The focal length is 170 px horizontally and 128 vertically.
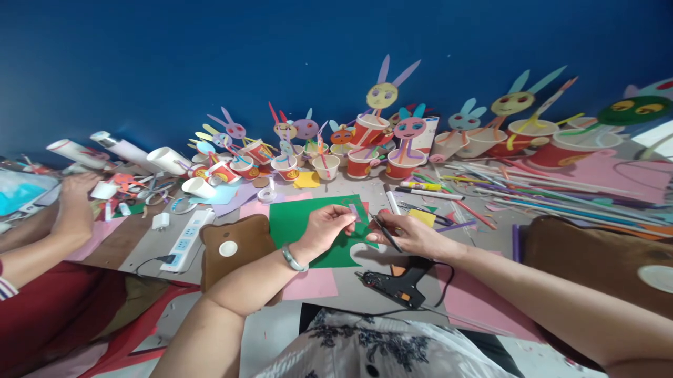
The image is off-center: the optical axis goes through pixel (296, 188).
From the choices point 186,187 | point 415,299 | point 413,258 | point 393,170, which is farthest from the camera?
point 186,187

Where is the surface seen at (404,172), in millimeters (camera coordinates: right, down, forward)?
(253, -51, 393)

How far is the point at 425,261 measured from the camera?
29.9 centimetres

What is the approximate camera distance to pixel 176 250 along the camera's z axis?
1.333ft

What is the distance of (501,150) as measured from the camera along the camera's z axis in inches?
15.87

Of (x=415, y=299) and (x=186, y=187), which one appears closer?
(x=415, y=299)

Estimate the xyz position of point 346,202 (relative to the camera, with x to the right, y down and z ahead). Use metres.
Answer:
(0.124, 0.047, 0.416)

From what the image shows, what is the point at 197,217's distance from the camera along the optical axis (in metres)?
0.464

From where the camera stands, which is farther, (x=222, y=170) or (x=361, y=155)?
(x=222, y=170)

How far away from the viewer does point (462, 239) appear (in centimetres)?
32.0

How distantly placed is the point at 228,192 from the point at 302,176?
24.4 centimetres

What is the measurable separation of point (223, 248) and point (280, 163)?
31.4 centimetres

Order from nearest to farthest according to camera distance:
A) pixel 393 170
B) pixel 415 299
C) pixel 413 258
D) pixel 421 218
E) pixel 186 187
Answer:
pixel 415 299 → pixel 413 258 → pixel 421 218 → pixel 393 170 → pixel 186 187

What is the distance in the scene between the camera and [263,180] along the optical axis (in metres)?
0.535

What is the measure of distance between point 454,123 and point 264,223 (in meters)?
0.500

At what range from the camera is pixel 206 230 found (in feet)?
1.301

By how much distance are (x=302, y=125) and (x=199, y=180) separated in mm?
358

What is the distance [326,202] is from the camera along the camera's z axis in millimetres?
431

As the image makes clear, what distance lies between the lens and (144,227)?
0.534 meters

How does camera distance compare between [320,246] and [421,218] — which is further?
[421,218]

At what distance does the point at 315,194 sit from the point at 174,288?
805 millimetres

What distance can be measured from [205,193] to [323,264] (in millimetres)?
430

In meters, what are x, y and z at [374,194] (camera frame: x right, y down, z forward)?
(0.195, 0.020, 0.417)
